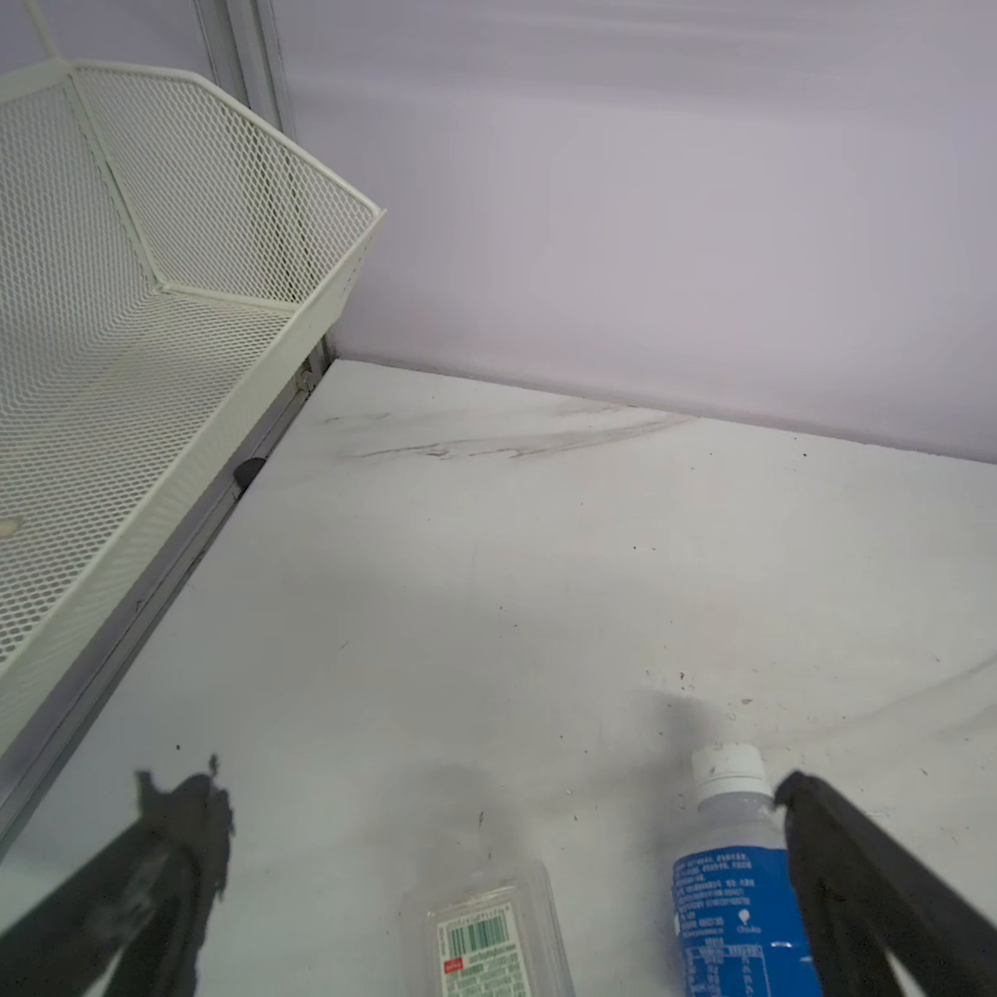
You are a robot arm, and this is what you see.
To line up with the bottle seen at column 736, row 911, the gripper must shift right.
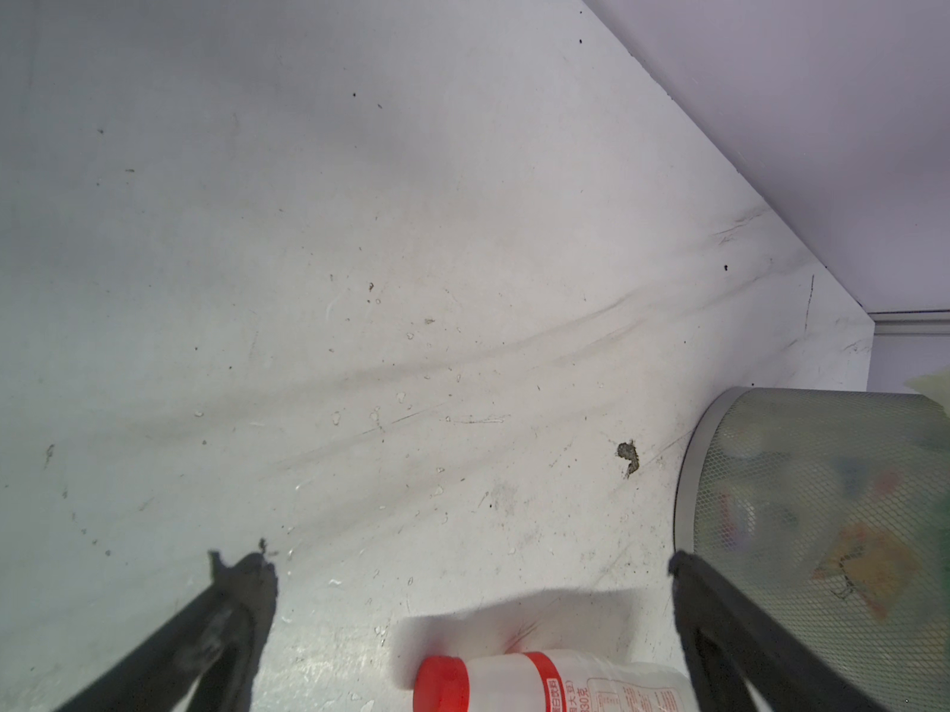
To line up with the bottle seen at column 555, row 680, the gripper must shift right.
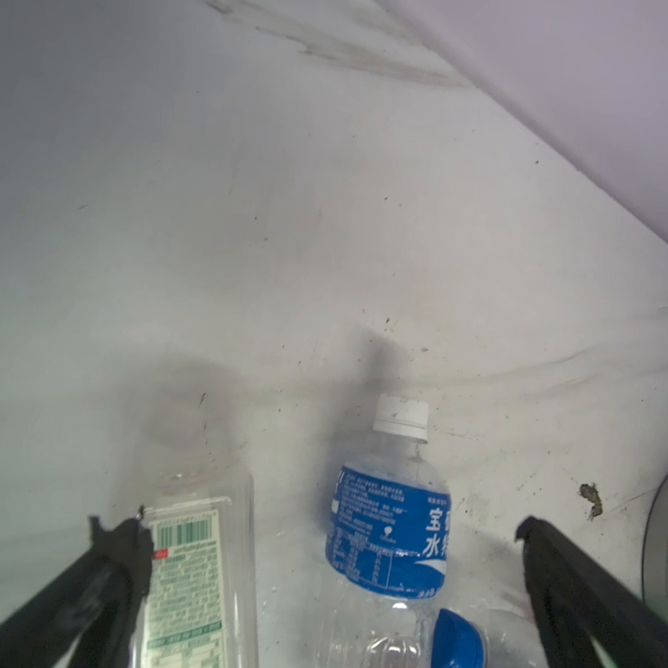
To line up with the green-printed label seen at column 183, row 606, the gripper must shift left.
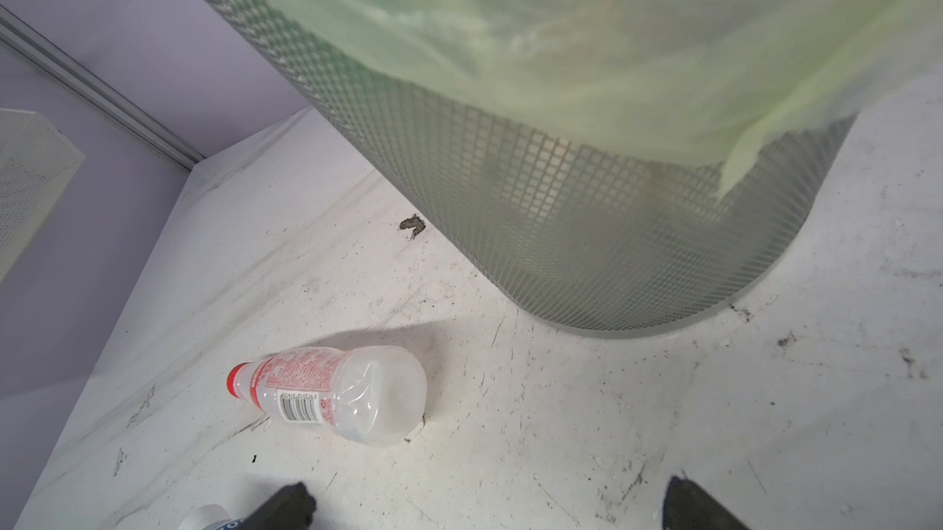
To line up with the white cap seen at column 210, row 519, the gripper must shift left.
